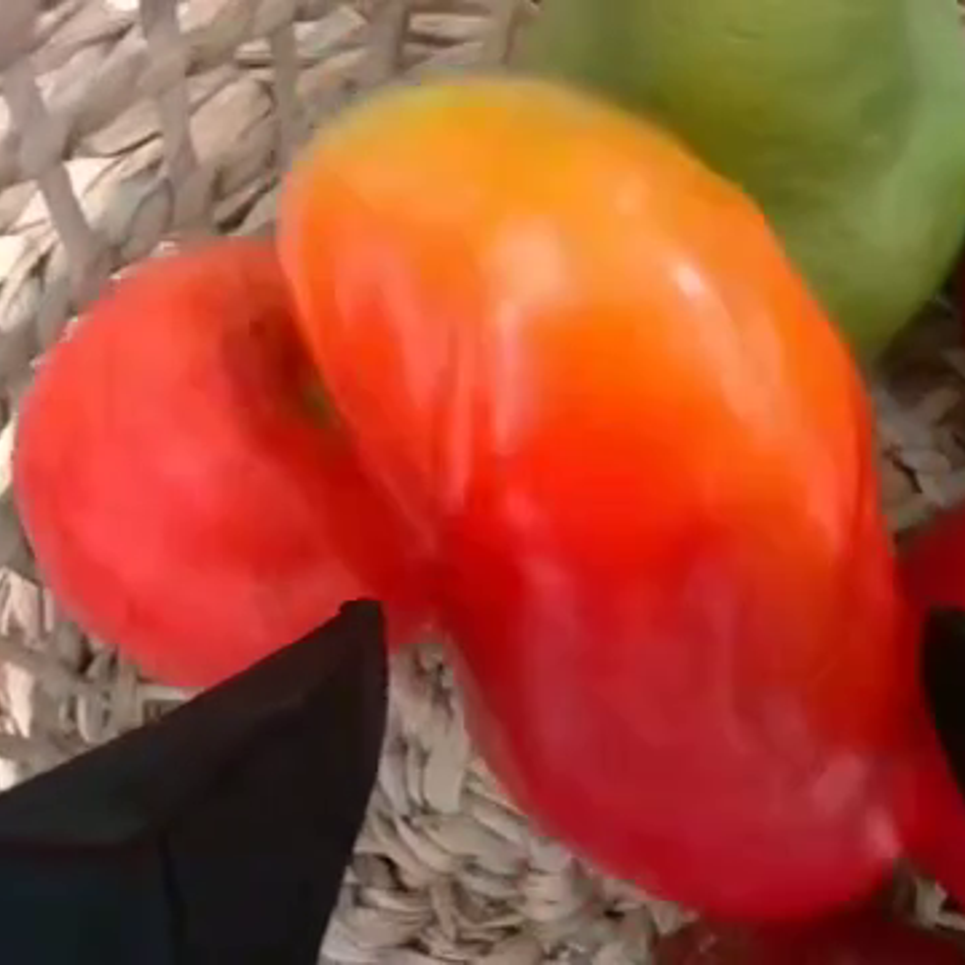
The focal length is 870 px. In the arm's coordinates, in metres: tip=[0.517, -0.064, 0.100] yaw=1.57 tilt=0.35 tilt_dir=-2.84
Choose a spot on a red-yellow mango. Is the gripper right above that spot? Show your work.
Red-yellow mango: pixel (593, 483)
Spot straight below the gripper: (669, 636)
Error right in the image ≈ -0.008 m
Error up in the image ≈ 0.020 m
Image right, in the arm's axes = (cos(yaw), sin(yaw)) = (cos(1.57), sin(1.57)) = (0.001, 1.000)
Image up, in the arm's axes = (-sin(yaw), cos(yaw)) = (-1.000, 0.001)
Move = error right · image right + error up · image up = -0.008 · (0.001, 1.000) + 0.020 · (-1.000, 0.001) = (-0.020, -0.008) m
New position = tip + move = (0.517, -0.064) + (-0.020, -0.008) = (0.497, -0.072) m
Length of the move = √((-0.020)² + (-0.008)²) = 0.022 m
Lined up (within 0.02 m)? 0.022 ≥ 0.02, so no
